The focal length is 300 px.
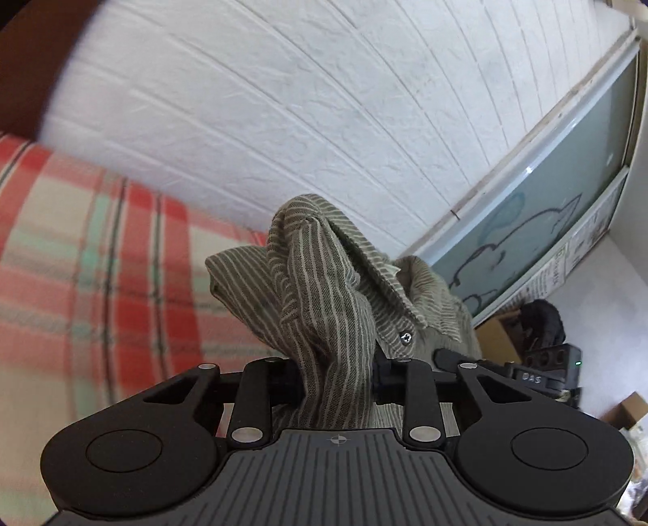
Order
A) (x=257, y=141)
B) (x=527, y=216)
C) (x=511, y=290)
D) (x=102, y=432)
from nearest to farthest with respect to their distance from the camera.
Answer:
(x=102, y=432) < (x=257, y=141) < (x=527, y=216) < (x=511, y=290)

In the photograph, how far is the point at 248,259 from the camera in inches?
5.48

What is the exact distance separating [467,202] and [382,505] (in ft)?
2.540

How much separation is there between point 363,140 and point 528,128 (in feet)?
1.630

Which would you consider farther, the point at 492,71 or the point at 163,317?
the point at 492,71

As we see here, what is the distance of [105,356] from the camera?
175 millimetres

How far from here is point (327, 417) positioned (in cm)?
9.6

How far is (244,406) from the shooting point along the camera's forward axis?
0.072 m

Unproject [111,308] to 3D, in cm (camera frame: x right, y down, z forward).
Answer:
(-18.8, 2.9, 20.3)

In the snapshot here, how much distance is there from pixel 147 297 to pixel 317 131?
1.092 ft

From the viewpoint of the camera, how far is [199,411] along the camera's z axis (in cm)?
6.9

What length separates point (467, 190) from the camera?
691mm

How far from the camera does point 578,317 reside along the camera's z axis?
182.0 cm

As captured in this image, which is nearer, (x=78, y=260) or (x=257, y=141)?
(x=78, y=260)

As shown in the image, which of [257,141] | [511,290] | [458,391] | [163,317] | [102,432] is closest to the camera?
[102,432]

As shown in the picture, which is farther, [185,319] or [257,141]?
[257,141]

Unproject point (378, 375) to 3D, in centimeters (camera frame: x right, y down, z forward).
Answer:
(1.4, 3.4, 9.8)

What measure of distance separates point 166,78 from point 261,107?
138 mm

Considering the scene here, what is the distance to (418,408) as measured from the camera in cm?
7.1

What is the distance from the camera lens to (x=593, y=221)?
49.83 inches

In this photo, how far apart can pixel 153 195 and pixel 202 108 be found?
0.128 metres

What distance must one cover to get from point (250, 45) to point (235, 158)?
6.64 inches

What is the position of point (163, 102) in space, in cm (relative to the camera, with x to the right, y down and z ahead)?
(-21.4, -21.3, 28.7)
